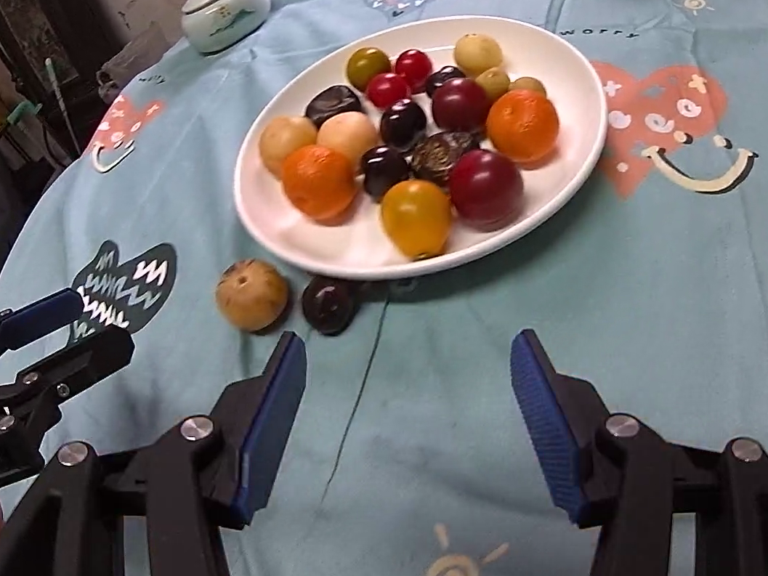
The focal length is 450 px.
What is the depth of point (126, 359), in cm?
14.9
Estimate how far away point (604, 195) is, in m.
0.246
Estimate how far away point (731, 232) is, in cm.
20.2
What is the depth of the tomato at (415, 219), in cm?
23.5
